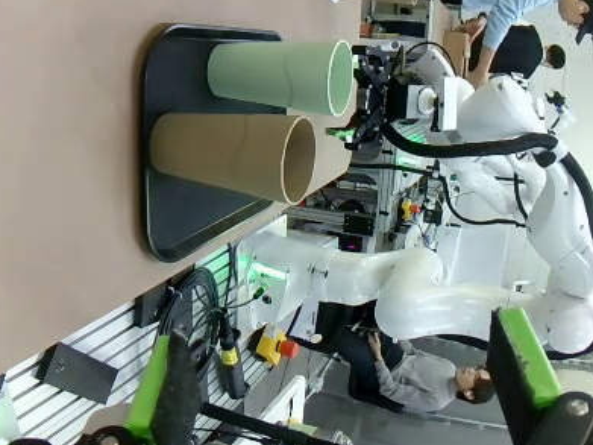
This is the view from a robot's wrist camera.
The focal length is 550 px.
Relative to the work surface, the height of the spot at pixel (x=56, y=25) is 0 millimetres.
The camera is 355 millimetres above the work surface.
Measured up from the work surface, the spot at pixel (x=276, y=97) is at 95 millimetres.
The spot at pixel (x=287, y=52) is 108 millimetres above the work surface.
